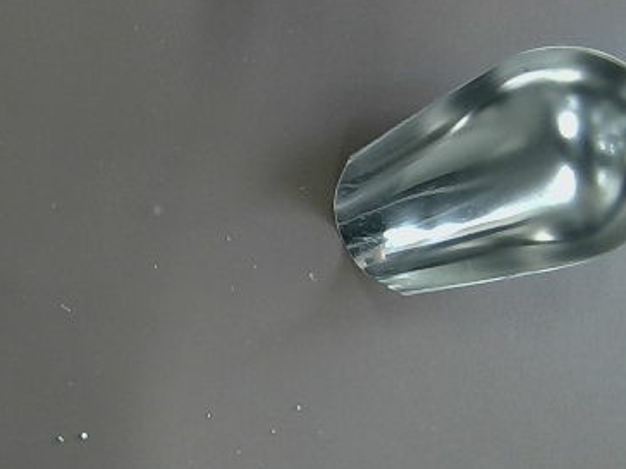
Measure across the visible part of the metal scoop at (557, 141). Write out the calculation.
Real size ≈ 9.9 cm
Endpoints: (539, 48), (582, 262)
Apparent size = sqrt((582 - 539)^2 + (262 - 48)^2) = 218 px
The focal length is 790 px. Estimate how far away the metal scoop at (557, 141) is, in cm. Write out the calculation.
Depth = focal length * real size / apparent size = 790 * 9.9 / 218 = 35.9 cm
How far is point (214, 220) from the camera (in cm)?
38.5
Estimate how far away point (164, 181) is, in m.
0.386
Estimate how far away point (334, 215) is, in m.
0.386
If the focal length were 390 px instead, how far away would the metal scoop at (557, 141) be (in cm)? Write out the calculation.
Depth = focal length * real size / apparent size = 390 * 9.9 / 218 = 17.7 cm
